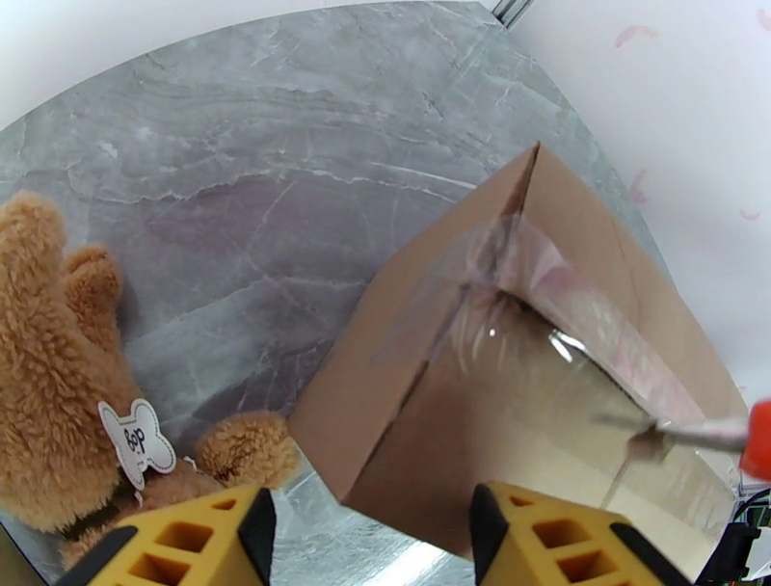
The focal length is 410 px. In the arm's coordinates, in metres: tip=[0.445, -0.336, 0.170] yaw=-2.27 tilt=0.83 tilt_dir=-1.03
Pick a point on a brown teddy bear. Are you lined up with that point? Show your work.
Brown teddy bear: pixel (48, 405)
Where the gripper would land if it went straight down: (384, 498)
Offset right in the image: about -0.112 m
Offset up in the image: about 0.013 m
Image right, in the arm's axes = (cos(yaw), sin(yaw)) = (cos(-2.27), sin(-2.27)) = (-0.644, -0.765)
Image up, in the arm's axes = (-sin(yaw), cos(yaw)) = (0.765, -0.644)
Move = offset right * image right + offset up * image up = -0.112 * (-0.644, -0.765) + 0.013 * (0.765, -0.644) = (0.082, 0.077) m
Goal = tip + move = (0.445, -0.336) + (0.082, 0.077) = (0.527, -0.259) m
Distance to move = sqrt(0.082^2 + 0.077^2) = 0.112 m
Lined up (within 0.02 m)? 0.112 >= 0.02, so no
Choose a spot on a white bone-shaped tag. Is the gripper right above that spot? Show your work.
White bone-shaped tag: pixel (135, 439)
Where the gripper would land if it went straight down: (384, 498)
Offset right in the image: about -0.080 m
Offset up in the image: about 0.005 m
Image right, in the arm's axes = (cos(yaw), sin(yaw)) = (cos(-2.27), sin(-2.27)) = (-0.644, -0.765)
Image up, in the arm's axes = (-sin(yaw), cos(yaw)) = (0.765, -0.644)
Move = offset right * image right + offset up * image up = -0.080 * (-0.644, -0.765) + 0.005 * (0.765, -0.644) = (0.055, 0.058) m
Goal = tip + move = (0.445, -0.336) + (0.055, 0.058) = (0.500, -0.278) m
Distance to move = sqrt(0.055^2 + 0.058^2) = 0.080 m
Lined up (within 0.02 m)? 0.080 >= 0.02, so no
